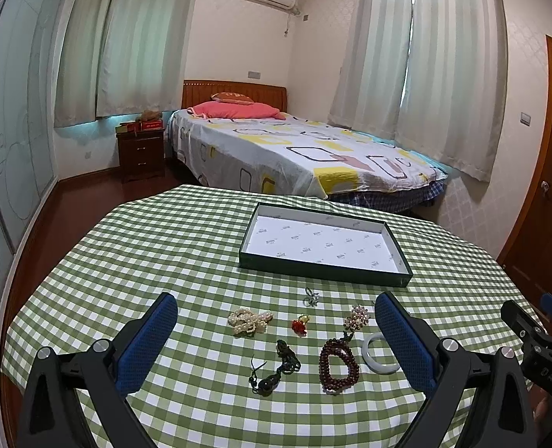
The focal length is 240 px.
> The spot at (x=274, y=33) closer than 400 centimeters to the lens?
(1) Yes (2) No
(1) Yes
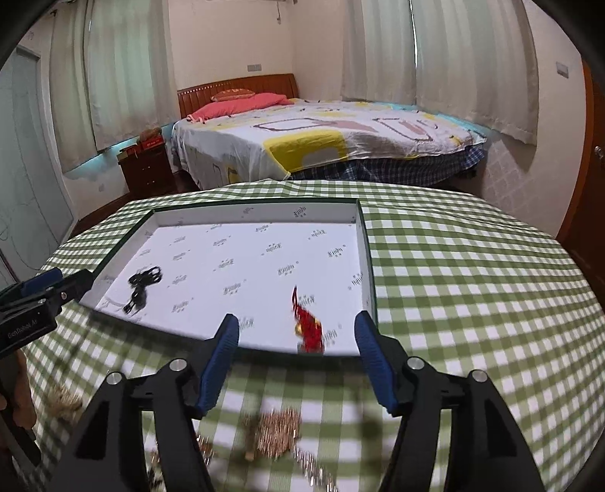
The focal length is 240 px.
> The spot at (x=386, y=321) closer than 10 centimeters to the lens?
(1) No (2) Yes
(1) No
